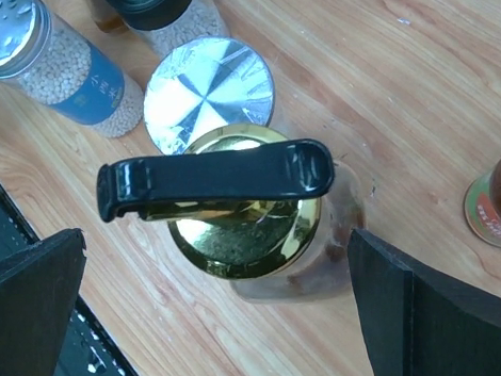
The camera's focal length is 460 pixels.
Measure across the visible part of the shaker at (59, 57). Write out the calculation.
Real size ~ 5.5 cm
Edges: (31, 96), (78, 33)
Apparent size = sqrt((78 - 31)**2 + (96 - 33)**2) = 79 px
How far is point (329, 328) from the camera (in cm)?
33.5
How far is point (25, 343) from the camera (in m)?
0.108
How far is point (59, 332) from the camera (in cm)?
12.9
